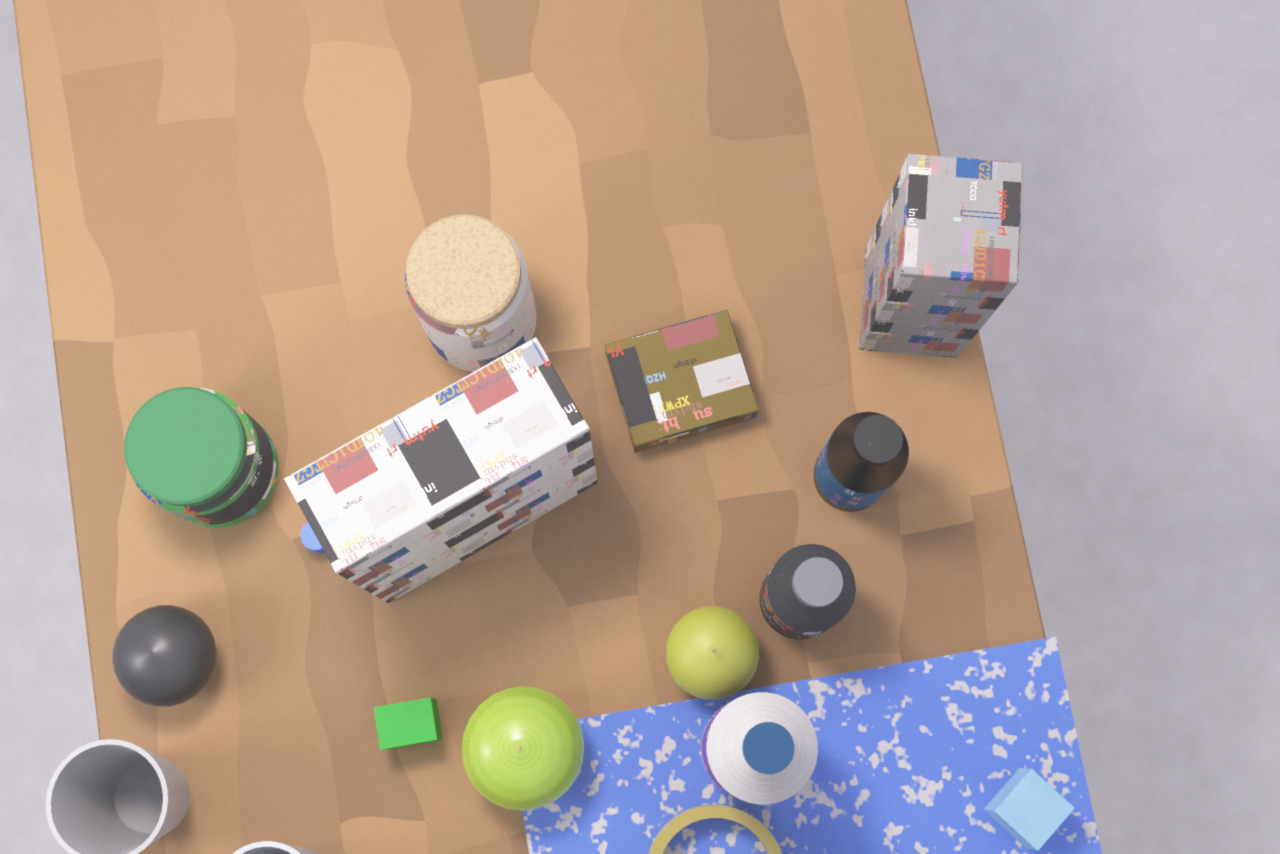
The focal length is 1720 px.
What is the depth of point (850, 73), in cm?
124.9
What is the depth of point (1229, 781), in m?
1.99
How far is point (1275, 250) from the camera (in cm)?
210.3
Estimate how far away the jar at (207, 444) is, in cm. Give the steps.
Actual span ≈ 8.2 cm
Edge pixels: (173, 513), (230, 399)
Apparent span = √((230 - 173)² + (513 - 399)²) = 127 px
Depth = focal length × actual span / apparent span = 1720 × 8.2 / 127 = 111.1 cm
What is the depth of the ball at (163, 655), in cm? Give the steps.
Actual span ≈ 6.5 cm
Edge pixels: (118, 678), (211, 632)
Apparent span = √((211 - 118)² + (678 - 632)²) = 104 px
Depth = focal length × actual span / apparent span = 1720 × 6.5 / 104 = 107.5 cm
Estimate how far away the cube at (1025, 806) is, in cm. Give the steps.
Actual span ≈ 4.2 cm
Edge pixels: (1004, 786), (1053, 831)
Apparent span = √((1053 - 1004)² + (831 - 786)²) = 67 px
Depth = focal length × actual span / apparent span = 1720 × 4.2 / 67 = 107.8 cm
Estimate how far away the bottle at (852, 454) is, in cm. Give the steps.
Actual span ≈ 4.9 cm
Edge pixels: (832, 434), (887, 489)
Apparent span = √((887 - 832)² + (489 - 434)²) = 78 px
Depth = focal length × actual span / apparent span = 1720 × 4.9 / 78 = 108.1 cm
